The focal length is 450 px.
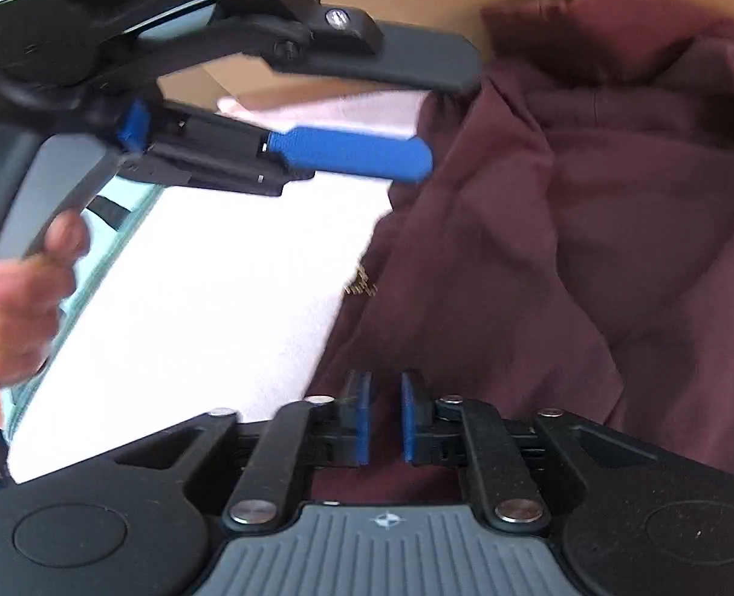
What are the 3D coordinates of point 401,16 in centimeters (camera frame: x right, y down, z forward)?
(2.4, -21.0, 29.0)

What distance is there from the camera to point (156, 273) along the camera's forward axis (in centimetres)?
40.0

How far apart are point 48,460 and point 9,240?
1.131 ft

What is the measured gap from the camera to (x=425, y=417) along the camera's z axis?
10.2 cm

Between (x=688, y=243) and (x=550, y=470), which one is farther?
(x=688, y=243)

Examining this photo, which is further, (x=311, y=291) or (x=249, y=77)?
(x=249, y=77)

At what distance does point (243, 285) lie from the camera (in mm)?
320

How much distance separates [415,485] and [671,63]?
23.9 centimetres

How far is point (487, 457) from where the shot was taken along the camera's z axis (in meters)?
0.07

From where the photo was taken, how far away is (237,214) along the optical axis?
37.7cm

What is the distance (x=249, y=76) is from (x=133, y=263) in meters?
0.23

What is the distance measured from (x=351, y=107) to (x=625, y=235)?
0.907 ft

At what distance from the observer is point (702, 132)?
167 millimetres

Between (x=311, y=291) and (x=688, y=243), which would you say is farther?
(x=311, y=291)

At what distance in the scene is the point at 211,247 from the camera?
373mm

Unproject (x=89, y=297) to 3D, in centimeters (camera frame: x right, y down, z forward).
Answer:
(-32.9, 0.3, 46.3)

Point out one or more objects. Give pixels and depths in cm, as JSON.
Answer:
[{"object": "white cover", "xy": [207, 278], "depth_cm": 34.9}]

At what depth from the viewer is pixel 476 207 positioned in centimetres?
18.9
